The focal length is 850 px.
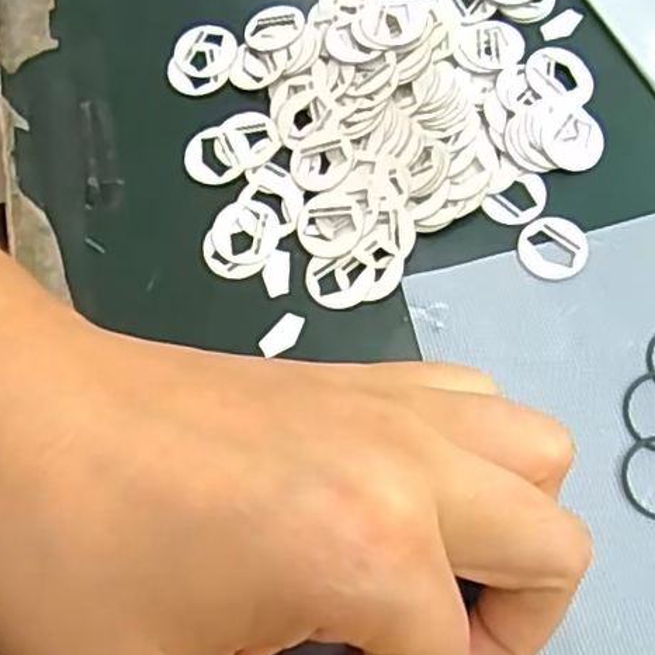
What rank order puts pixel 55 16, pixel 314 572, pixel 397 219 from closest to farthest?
pixel 314 572
pixel 397 219
pixel 55 16

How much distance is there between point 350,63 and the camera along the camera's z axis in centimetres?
23.9

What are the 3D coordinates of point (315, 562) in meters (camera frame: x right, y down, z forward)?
(-0.002, 0.038, 0.136)

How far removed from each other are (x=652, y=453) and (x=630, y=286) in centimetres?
4.4

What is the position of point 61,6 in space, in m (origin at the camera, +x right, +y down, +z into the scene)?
(-0.080, -0.096, 0.262)

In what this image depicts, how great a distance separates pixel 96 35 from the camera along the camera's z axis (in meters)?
0.255

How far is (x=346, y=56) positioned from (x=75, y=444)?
0.469ft

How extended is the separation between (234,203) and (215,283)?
0.90 inches

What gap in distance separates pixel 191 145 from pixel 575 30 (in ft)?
0.380

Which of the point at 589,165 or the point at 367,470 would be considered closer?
the point at 367,470

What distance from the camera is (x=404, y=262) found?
22.2cm

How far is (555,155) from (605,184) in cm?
1.6

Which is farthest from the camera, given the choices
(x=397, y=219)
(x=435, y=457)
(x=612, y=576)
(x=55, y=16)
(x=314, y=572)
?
(x=55, y=16)

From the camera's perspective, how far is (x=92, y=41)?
0.254m

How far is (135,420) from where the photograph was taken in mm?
150

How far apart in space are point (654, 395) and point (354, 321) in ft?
0.256

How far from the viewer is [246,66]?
0.810ft

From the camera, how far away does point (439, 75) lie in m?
0.236

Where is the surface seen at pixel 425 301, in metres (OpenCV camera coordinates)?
(0.025, -0.007, 0.219)

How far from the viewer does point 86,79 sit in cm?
25.2

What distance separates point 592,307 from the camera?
21.5 centimetres

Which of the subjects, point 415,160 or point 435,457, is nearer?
point 435,457

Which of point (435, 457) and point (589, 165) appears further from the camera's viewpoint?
point (589, 165)
